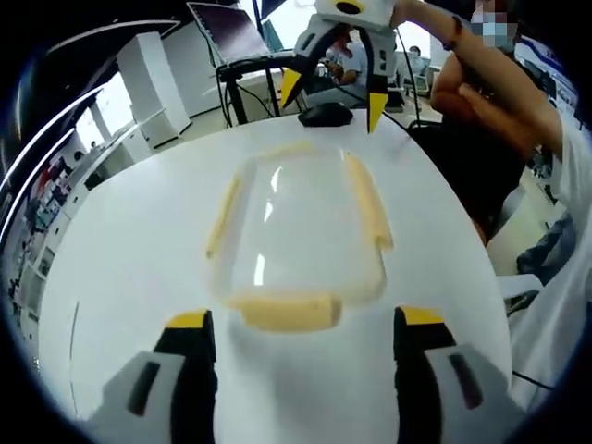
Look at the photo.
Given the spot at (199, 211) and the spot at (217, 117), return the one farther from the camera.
the spot at (217, 117)
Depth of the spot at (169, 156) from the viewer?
14.7 in
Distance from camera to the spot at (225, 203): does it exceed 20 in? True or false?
false
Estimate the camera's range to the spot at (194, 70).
105.1 in
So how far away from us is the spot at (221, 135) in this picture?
14.6 in
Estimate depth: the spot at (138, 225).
8.8 in
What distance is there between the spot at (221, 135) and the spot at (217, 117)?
137.9 in
